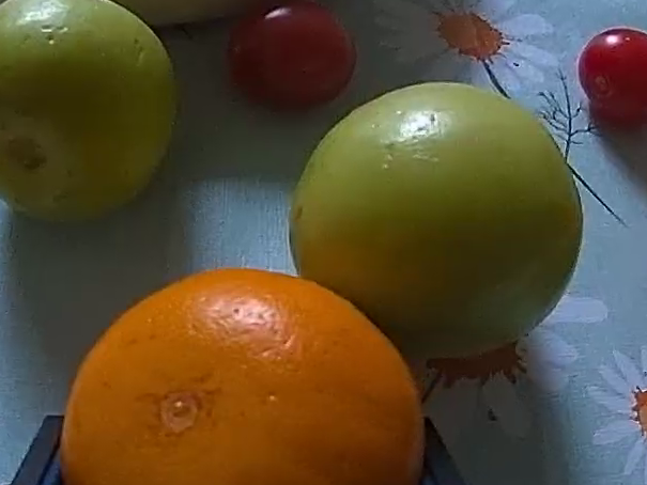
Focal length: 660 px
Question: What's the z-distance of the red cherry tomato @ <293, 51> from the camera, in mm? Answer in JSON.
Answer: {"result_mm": 157}

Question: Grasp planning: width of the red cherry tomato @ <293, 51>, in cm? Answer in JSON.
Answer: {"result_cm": 3.2}

